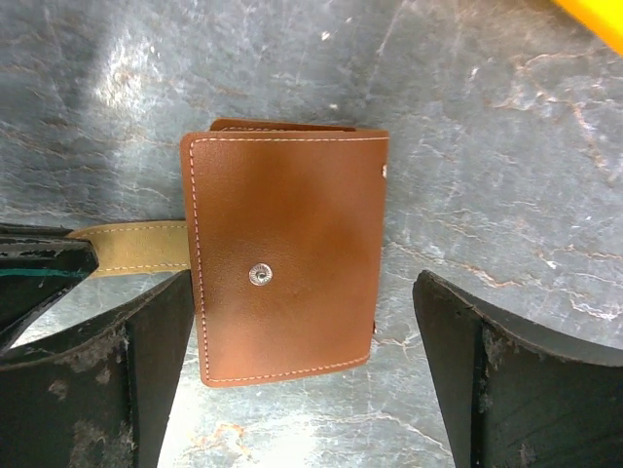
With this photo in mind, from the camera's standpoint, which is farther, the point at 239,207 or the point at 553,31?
the point at 553,31

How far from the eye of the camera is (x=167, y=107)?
0.142 m

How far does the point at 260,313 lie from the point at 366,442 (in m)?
0.116

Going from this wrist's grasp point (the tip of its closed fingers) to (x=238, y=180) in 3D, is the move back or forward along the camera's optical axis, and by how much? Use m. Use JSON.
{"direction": "back", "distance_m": 0.019}

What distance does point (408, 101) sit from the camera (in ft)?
0.521

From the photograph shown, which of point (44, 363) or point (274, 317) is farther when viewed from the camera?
point (274, 317)

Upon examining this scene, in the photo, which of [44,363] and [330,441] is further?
[330,441]

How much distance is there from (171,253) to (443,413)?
0.115m

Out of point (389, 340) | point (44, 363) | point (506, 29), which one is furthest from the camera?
point (389, 340)

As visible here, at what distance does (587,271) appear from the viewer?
20.6cm

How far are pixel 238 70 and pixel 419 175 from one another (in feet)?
0.288

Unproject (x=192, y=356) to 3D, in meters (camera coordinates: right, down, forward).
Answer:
(-0.054, 0.055, 0.174)

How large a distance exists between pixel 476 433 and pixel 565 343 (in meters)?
0.035

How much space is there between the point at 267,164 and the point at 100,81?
6.7 cm

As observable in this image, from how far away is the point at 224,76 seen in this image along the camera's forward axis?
0.142m

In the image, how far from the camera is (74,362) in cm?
7.2

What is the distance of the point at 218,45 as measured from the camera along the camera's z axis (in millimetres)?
139

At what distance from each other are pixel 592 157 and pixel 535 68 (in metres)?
0.056

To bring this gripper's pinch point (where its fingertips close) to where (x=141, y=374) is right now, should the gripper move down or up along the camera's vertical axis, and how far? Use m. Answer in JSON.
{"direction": "down", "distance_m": 0.019}

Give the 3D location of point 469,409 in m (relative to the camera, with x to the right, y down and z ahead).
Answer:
(0.043, 0.047, 0.101)

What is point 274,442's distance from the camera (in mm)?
198

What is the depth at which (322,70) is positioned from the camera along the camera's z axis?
149mm

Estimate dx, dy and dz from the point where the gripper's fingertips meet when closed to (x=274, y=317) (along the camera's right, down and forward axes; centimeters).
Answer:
(-1.2, 1.5, 0.2)

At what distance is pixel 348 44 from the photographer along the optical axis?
14.8cm

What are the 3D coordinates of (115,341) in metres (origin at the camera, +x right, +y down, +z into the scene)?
(-0.045, 0.024, 0.087)

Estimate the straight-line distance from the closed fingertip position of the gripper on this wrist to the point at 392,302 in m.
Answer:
0.059

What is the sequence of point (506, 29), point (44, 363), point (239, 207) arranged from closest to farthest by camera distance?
point (44, 363)
point (239, 207)
point (506, 29)
